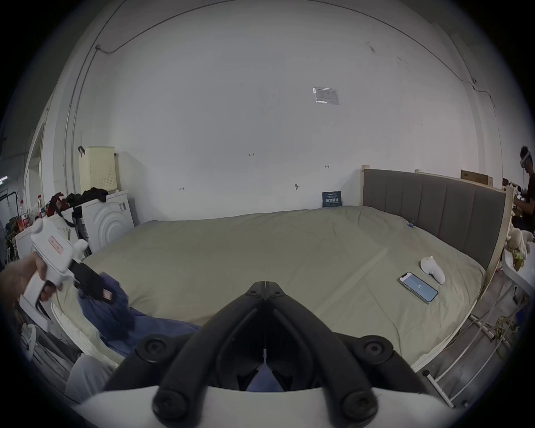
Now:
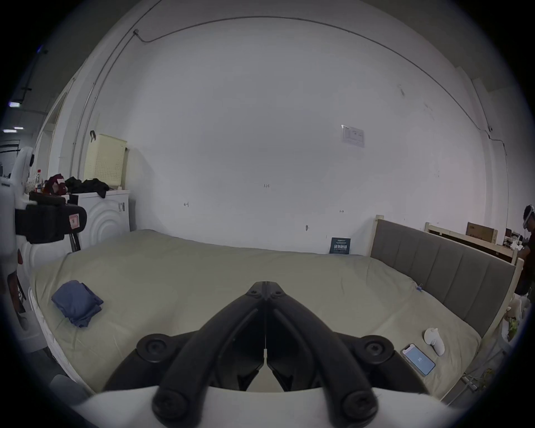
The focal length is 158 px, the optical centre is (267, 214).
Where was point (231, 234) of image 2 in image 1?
[228, 206]
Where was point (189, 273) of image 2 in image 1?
[193, 242]
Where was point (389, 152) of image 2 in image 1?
[365, 106]
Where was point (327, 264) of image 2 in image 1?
[319, 215]
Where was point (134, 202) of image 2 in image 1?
[133, 200]
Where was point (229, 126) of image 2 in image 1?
[207, 109]
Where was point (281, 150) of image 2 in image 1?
[258, 120]
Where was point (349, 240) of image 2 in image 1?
[339, 193]
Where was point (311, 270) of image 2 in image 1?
[304, 221]
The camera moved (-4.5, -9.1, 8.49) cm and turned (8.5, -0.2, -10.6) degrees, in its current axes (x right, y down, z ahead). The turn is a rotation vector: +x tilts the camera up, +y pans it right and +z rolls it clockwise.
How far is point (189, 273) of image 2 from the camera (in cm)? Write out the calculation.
Match in image 1: (193, 242)
Lens distortion: too large to triangulate
Depth ≈ 64.7 cm
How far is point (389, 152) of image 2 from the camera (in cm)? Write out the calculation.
Match in image 1: (365, 106)
Lens distortion: too large to triangulate
Depth ≈ 108.3 cm
